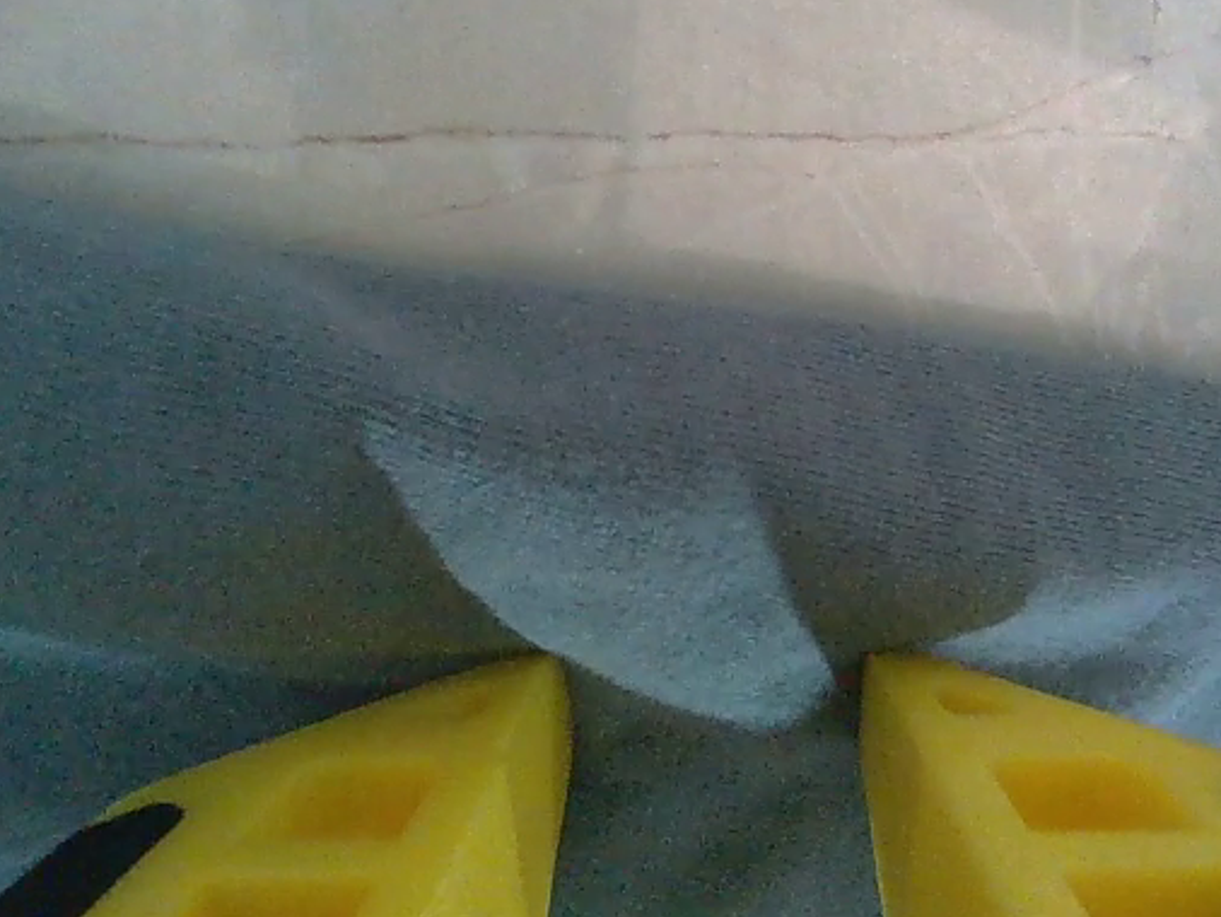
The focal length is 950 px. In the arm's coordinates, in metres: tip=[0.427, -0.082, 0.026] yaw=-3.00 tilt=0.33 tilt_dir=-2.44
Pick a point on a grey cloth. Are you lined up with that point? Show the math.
Grey cloth: at (700, 500)
Going straight down, the gripper lands at: (713, 704)
Offset right in the image: about -0.002 m
Offset up in the image: about 0.023 m
Image right, in the arm's axes = (cos(yaw), sin(yaw)) = (cos(-3.00), sin(-3.00)) = (-0.990, -0.141)
Image up, in the arm's axes = (-sin(yaw), cos(yaw)) = (0.141, -0.990)
Move = offset right * image right + offset up * image up = -0.002 * (-0.990, -0.141) + 0.023 * (0.141, -0.990) = (0.005, -0.022) m
Target = tip + move = (0.427, -0.082) + (0.005, -0.022) = (0.432, -0.104) m
Distance to move = sqrt(0.005^2 + (-0.022)^2) = 0.023 m
Lined up (within 0.02 m)? 0.023 >= 0.02, so no
